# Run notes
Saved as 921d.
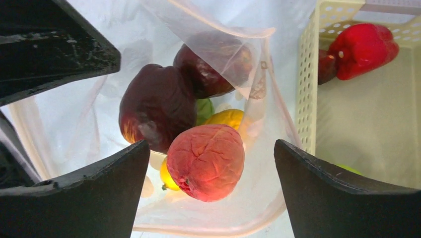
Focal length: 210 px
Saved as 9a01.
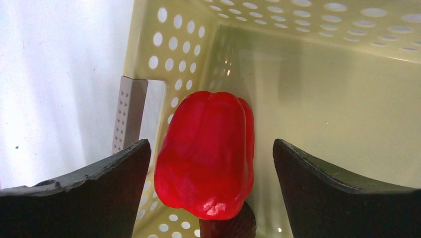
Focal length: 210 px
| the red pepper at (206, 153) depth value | 14 cm |
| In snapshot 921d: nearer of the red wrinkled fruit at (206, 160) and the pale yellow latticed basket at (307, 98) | the red wrinkled fruit |
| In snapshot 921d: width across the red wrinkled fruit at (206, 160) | 6 cm |
